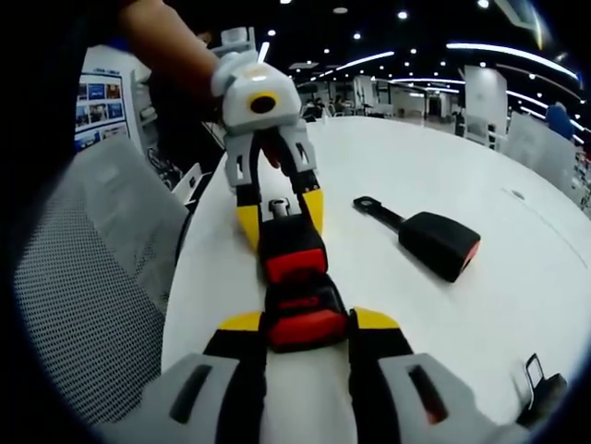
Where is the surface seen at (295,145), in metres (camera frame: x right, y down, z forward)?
(-0.007, -0.085, 0.193)

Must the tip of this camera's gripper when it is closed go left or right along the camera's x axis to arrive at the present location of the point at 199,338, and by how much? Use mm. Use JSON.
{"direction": "left", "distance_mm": 81}

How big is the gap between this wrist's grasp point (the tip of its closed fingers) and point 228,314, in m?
0.062

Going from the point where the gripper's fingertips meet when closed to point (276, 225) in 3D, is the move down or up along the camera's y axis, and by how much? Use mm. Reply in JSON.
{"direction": "up", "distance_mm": 63}

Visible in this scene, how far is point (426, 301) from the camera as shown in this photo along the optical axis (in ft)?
0.389

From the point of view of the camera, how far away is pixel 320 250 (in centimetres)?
14.4

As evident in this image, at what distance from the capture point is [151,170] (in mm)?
231

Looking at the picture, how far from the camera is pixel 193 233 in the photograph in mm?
237

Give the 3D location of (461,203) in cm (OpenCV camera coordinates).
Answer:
(23.9, -3.6, 21.9)

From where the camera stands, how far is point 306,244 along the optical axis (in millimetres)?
150

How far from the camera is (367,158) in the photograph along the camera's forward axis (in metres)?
0.401

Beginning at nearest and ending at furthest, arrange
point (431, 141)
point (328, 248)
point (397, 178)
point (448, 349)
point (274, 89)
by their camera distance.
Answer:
point (448, 349)
point (274, 89)
point (328, 248)
point (397, 178)
point (431, 141)

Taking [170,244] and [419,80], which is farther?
[419,80]

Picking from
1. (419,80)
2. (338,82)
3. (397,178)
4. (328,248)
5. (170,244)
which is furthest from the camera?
(338,82)

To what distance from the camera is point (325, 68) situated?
15.232 feet

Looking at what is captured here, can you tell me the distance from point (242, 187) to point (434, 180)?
1.033 feet

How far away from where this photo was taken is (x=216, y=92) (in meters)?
0.141

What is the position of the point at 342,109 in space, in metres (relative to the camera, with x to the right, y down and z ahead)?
(1.109, -3.245, 4.634)

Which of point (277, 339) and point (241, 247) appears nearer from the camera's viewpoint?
point (277, 339)

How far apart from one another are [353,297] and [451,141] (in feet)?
2.925

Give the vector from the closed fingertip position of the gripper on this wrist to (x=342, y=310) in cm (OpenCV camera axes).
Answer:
(1.9, -1.3, -2.0)

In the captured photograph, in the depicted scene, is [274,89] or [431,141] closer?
[274,89]

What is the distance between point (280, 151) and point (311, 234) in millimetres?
103

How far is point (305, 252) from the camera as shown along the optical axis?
0.143m

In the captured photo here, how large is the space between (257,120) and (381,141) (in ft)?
1.740

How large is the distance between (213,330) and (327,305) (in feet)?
0.292
